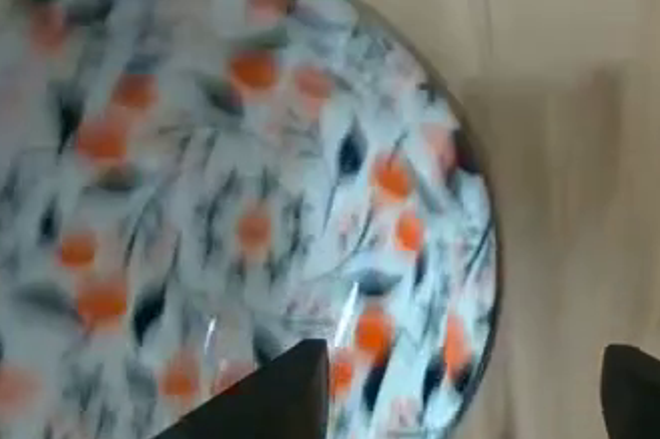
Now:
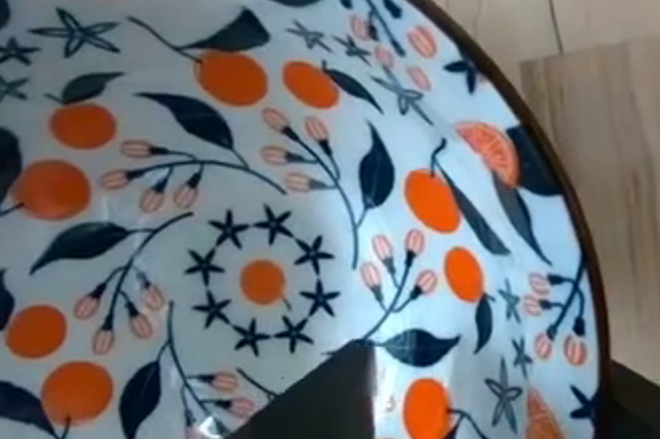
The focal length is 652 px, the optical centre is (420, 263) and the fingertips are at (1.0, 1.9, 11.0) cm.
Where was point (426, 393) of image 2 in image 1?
[375, 315]
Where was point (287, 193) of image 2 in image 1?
[282, 157]
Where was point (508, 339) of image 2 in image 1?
[438, 275]
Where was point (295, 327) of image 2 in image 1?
[277, 260]
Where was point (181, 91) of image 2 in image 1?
[214, 72]
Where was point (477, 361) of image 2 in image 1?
[414, 292]
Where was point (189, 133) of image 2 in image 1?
[213, 104]
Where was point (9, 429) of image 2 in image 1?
[52, 320]
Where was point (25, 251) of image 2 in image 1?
[76, 181]
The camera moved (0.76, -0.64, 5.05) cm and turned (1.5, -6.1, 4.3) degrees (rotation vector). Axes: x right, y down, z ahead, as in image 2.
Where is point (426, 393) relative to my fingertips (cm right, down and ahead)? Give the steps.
Match in image 1: (375, 315)
Lens distortion: small
Corrected for the turn = (375, 315) rotated by (-1.5, 6.1, -4.3) degrees = (449, 333)
Parallax in y = 333 - 393 = -60 px
Pixels from centre = 333 - 263 = 70 px
Depth = (focal length * move down - pixels from centre * move ahead) / parallax = (652 * (-0.64) - 70 * 5.05) / (-60) = (-417.28 - 353.5) / (-60) = -770.78 / (-60) = 12.8 cm
Right of the camera = (x - centre x) * depth / focal length = (426 - 420) * 12.8 / 652 = 0.1 cm
Down from the camera = (y - centre y) * depth / focal length = (393 - 263) * 12.8 / 652 = 2.6 cm
Offset = (right, down, depth) - fingertips = (0.1, 2.6, 12.8) - (1.0, 1.9, 11.0) = (-0.9, 0.7, 1.8) cm
Is that point where the fingertips would close? no
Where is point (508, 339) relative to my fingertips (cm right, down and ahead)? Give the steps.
Match in image 1: (438, 275)
Lens distortion: small
Corrected for the turn = (438, 275) rotated by (-1.5, 6.1, -4.3) degrees = (509, 288)
Parallax in y = 288 - 339 = -51 px
Pixels from centre = 288 - 263 = 25 px
Depth = (focal length * move down - pixels from centre * move ahead) / parallax = (652 * (-0.64) - 25 * 5.05) / (-51) = (-417.28 - 126.25) / (-51) = -543.53 / (-51) = 10.7 cm
Right of the camera = (x - centre x) * depth / focal length = (508 - 420) * 10.7 / 652 = 1.4 cm
Down from the camera = (y - centre y) * depth / focal length = (339 - 263) * 10.7 / 652 = 1.2 cm
Offset = (right, down, depth) - fingertips = (1.4, 1.2, 10.7) - (1.0, 1.9, 11.0) = (0.4, -0.7, -0.3) cm
Is that point where the fingertips would close? yes
